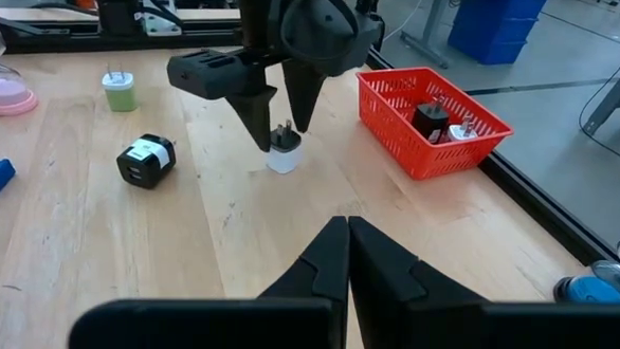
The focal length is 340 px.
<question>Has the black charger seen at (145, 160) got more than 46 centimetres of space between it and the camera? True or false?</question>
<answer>False</answer>
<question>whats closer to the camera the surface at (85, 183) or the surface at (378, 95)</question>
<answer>The surface at (85, 183)</answer>
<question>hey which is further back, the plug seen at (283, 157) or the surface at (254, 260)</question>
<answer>The plug seen at (283, 157)</answer>
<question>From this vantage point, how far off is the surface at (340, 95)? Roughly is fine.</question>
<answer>Approximately 48 centimetres</answer>
